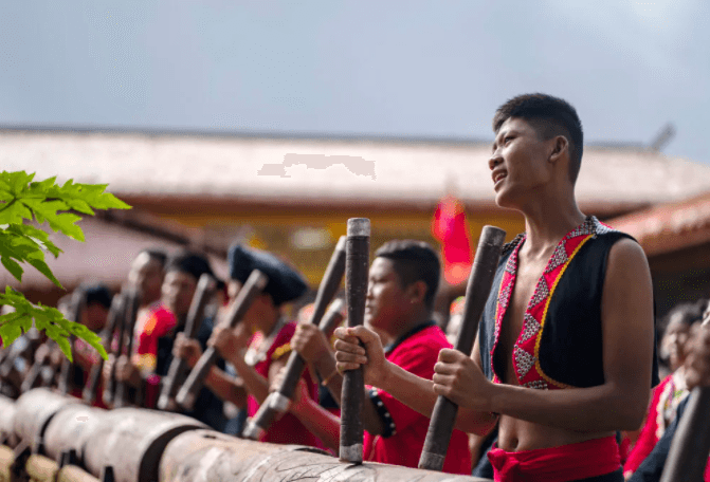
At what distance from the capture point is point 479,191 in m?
17.2

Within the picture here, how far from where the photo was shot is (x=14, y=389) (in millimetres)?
8383

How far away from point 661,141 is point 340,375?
22.0 m

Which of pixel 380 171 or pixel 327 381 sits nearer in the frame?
pixel 327 381

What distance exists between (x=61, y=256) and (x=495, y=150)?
30.3ft

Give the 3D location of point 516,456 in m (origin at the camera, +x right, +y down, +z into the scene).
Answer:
(0.35, 0.47, 1.82)

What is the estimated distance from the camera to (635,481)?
7.42 feet

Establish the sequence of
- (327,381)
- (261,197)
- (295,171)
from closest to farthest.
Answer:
(327,381) → (261,197) → (295,171)

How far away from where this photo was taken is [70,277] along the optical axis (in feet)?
31.9

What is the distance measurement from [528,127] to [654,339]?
0.55 m

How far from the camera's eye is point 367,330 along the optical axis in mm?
1907

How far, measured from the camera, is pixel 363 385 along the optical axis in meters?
1.96

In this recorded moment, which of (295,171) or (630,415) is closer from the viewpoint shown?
(630,415)

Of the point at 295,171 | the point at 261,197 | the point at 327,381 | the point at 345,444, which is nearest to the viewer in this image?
the point at 345,444

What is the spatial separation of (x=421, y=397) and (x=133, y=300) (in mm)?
3198

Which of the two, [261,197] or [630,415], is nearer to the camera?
[630,415]

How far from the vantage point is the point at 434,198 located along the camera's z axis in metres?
14.8

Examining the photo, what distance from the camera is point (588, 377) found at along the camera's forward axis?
5.78 ft

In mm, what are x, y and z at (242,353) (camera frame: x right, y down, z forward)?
(-494, 496, 3691)

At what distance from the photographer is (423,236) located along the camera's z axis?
15.7 metres

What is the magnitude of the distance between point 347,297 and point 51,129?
68.5 ft

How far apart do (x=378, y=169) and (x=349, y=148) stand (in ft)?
5.68

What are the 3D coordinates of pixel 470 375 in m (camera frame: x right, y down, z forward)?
(0.24, 0.28, 1.72)
